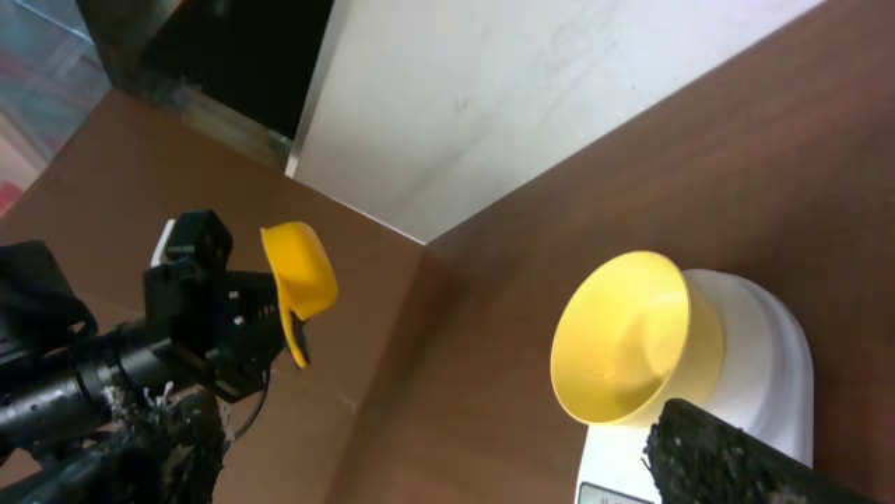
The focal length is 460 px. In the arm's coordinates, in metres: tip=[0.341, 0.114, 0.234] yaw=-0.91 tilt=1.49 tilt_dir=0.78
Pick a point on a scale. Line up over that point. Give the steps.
Scale: at (760, 399)
Spot straight below the gripper: below the image
Gap right in the image ≈ -0.008 m
Gap up in the image ≈ 0.102 m
Image right, in the arm's axes = (cos(yaw), sin(yaw)) = (cos(-0.91), sin(-0.91)) = (0.614, -0.790)
Image up, in the arm's axes = (-sin(yaw), cos(yaw)) = (0.790, 0.614)
Move = gap right · image right + gap up · image up = -0.008 · (0.614, -0.790) + 0.102 · (0.790, 0.614) = (0.076, 0.069) m
Goal = tip + move = (0.341, 0.114) + (0.076, 0.069) = (0.417, 0.183) m
Distance to move = √(0.076² + 0.069²) = 0.103 m
Lined up to begin with (within 0.02 m)? 0.103 ≥ 0.02, so no
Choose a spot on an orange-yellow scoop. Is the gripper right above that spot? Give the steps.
Orange-yellow scoop: at (294, 249)
Spot straight below the gripper: below the image
Gap right in the image ≈ -0.108 m
Gap up in the image ≈ 0.172 m
Image right, in the arm's axes = (cos(yaw), sin(yaw)) = (cos(-0.91), sin(-0.91)) = (0.614, -0.790)
Image up, in the arm's axes = (-sin(yaw), cos(yaw)) = (0.790, 0.614)
Move = gap right · image right + gap up · image up = -0.108 · (0.614, -0.790) + 0.172 · (0.790, 0.614) = (0.070, 0.191) m
Goal = tip + move = (0.341, 0.114) + (0.070, 0.191) = (0.411, 0.305) m
Distance to move = √(0.070² + 0.191²) = 0.203 m
Lined up (within 0.02 m)? 0.203 ≥ 0.02, so no
